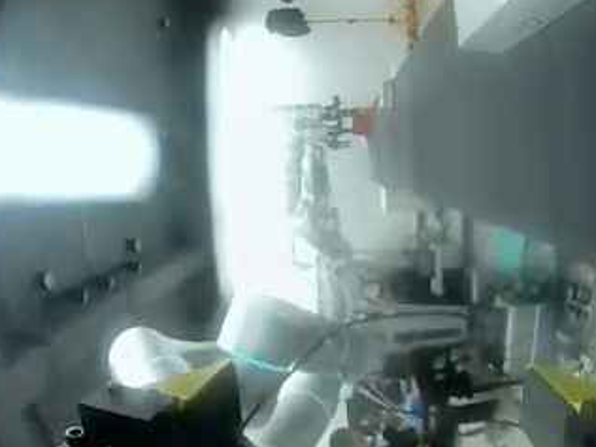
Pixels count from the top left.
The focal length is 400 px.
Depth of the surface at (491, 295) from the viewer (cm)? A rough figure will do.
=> I'd estimate 198 cm.
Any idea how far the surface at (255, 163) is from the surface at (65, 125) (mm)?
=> It comes to 2369 mm.
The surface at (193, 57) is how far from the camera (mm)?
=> That's 4670 mm.
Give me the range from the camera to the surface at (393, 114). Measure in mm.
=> I'd estimate 2282 mm.
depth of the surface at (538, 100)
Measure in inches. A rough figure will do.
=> About 22 in.
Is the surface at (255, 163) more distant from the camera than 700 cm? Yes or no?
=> No
